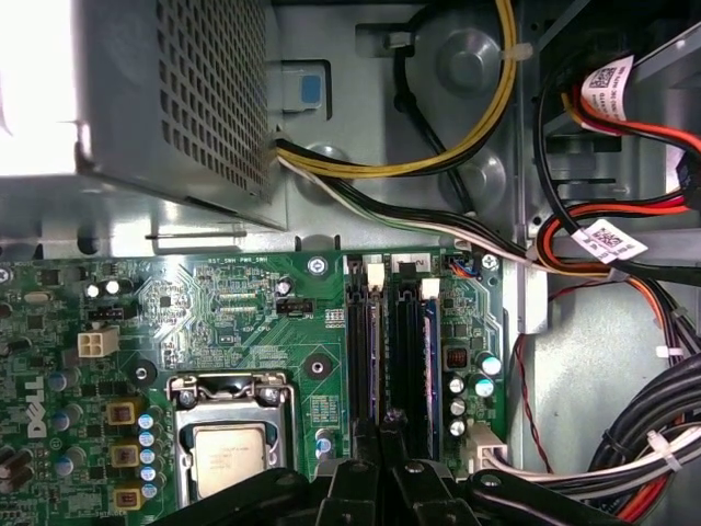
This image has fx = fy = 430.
The green circuit board at (x=220, y=307) to the point at (x=234, y=450), how far?
(1) 60 mm
(2) 30 mm
(3) 250 mm
(4) 123 mm
(1)
The point at (x=529, y=487) further away than the point at (x=514, y=459)?
(1) No
(2) Yes
(1)
Tell me the distance from the camera to the point at (x=681, y=286).
(1) 203 mm
(2) 140 mm
(1)
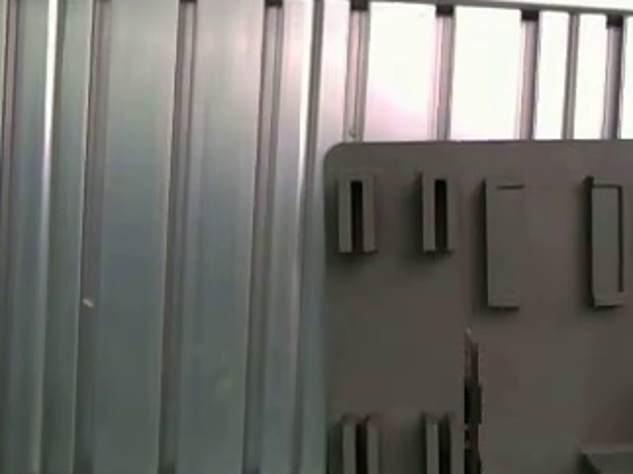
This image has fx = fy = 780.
The grey holder block at (x=553, y=345) to the point at (x=608, y=2), how far?
(1) 89 mm
(2) 160 mm
(2)
Tell me the distance from the camera to the grey holder block at (x=553, y=345).
(1) 222 mm
(2) 344 mm
(3) 143 mm
(2)
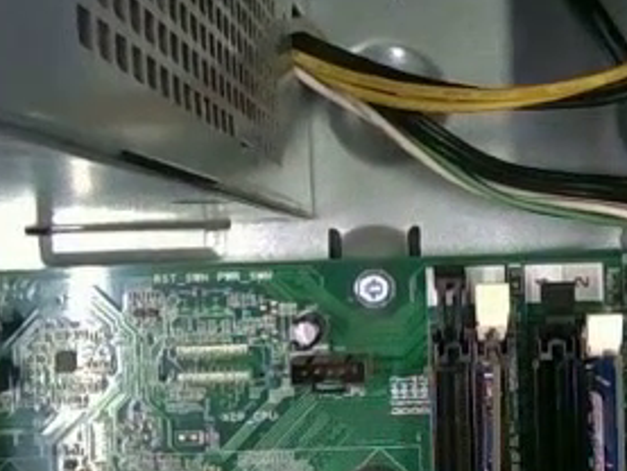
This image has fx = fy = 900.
The point at (x=567, y=1) to the point at (x=485, y=266), how far?
(1) 126 mm
(2) 62 mm
(3) 30 mm
(2)
Tell me the distance from the camera to the point at (x=485, y=266).
(1) 40 mm
(2) 111 mm
(3) 185 mm
(4) 66 mm
(3)
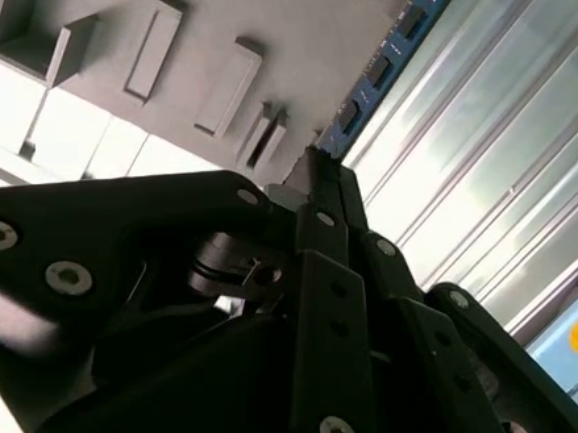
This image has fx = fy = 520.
The point at (x=512, y=300) to the point at (x=17, y=366), how far?
(1) 107 mm
(2) 371 mm
(3) 199 mm
(2)
Tell me the distance from the camera to the point at (x=512, y=300).
(1) 616 mm
(2) 379 mm
(2)
